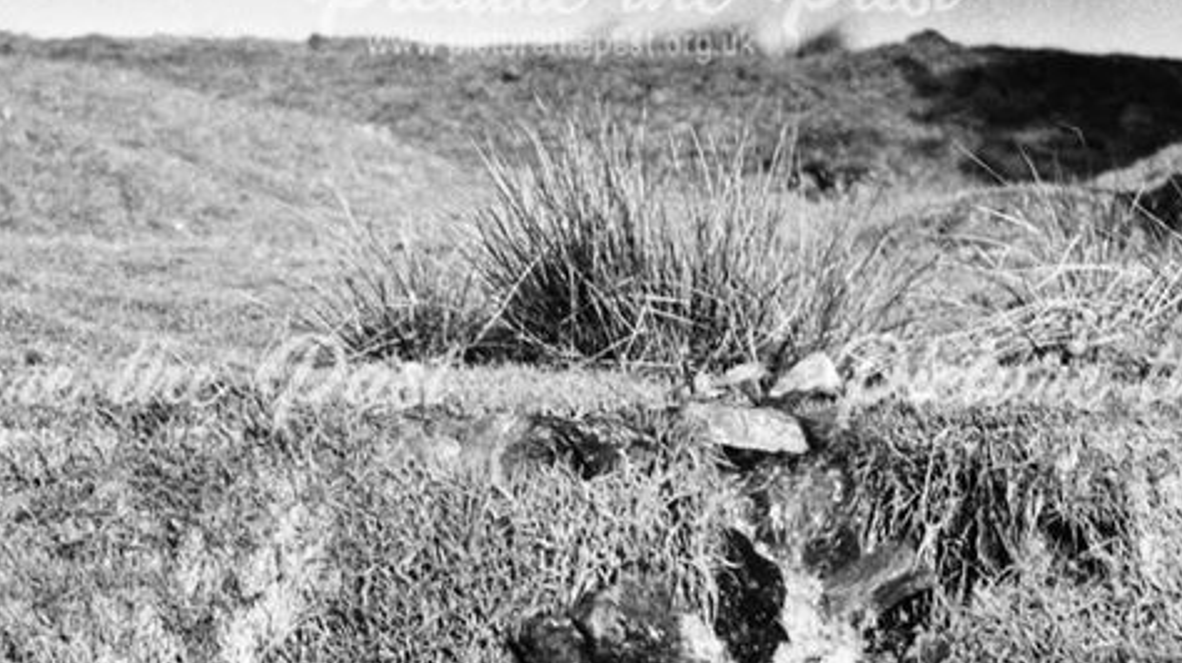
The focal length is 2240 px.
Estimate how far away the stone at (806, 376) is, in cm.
717.2
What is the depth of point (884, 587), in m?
6.316
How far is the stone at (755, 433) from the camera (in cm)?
664.5
